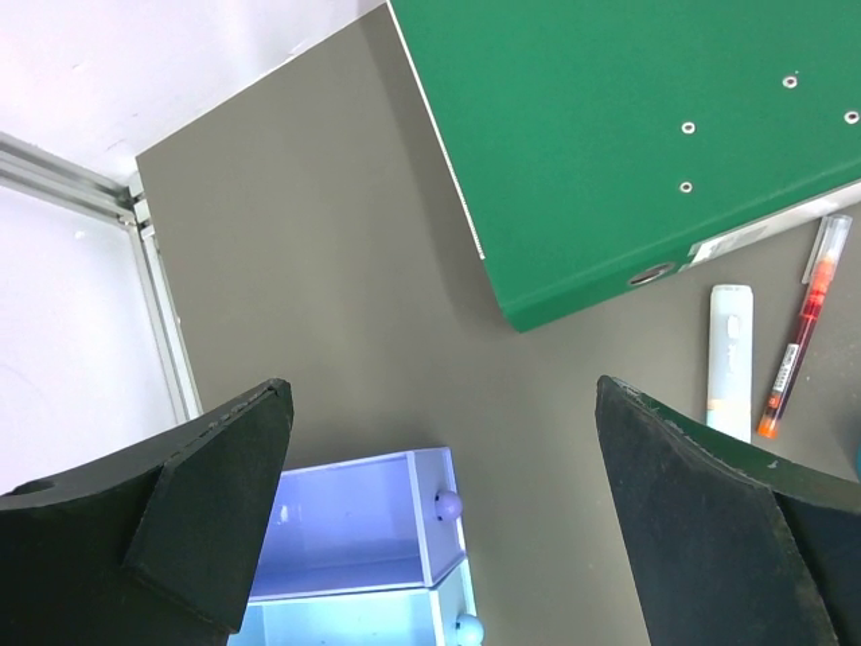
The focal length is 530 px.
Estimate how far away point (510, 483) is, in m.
0.357
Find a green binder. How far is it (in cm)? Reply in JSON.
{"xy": [632, 140], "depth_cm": 28.6}
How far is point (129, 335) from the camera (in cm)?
49.0
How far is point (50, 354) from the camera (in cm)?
41.1
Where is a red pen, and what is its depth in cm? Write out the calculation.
Pixel: (836, 225)
Opposite edges: (765, 436), (839, 216)
Size in the image = √((839 - 765)² + (436 - 216)²) = 232 px
Real size ≈ 14.2 cm
Depth = focal length × real size / size in the image = 530 × 14.2 / 232 = 32.4 cm
